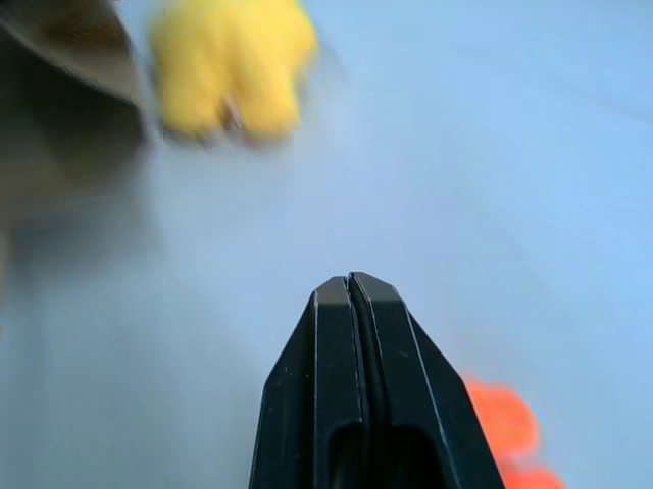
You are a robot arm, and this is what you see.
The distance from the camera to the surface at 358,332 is 71 millimeters.
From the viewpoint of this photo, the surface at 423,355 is 66 millimeters away.
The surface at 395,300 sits 77 millimeters from the camera.
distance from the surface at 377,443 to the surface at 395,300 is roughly 27 millimeters
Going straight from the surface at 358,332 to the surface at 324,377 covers 13 millimeters.
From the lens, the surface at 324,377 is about 61 millimeters away.
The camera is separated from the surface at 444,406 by 59 millimeters.
